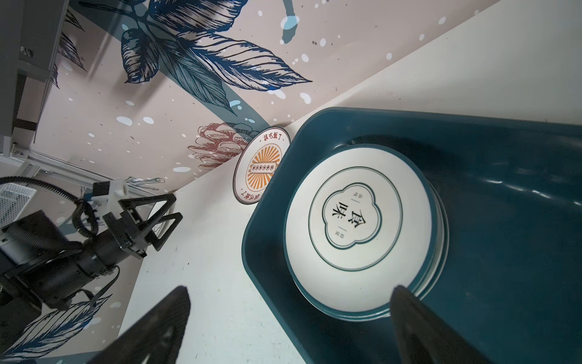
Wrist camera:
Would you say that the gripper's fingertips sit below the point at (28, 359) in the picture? no
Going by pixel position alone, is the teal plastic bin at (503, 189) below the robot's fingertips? no
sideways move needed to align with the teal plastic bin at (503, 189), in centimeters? right: 20.8 cm
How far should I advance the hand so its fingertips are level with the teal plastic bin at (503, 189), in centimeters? 10.7 cm
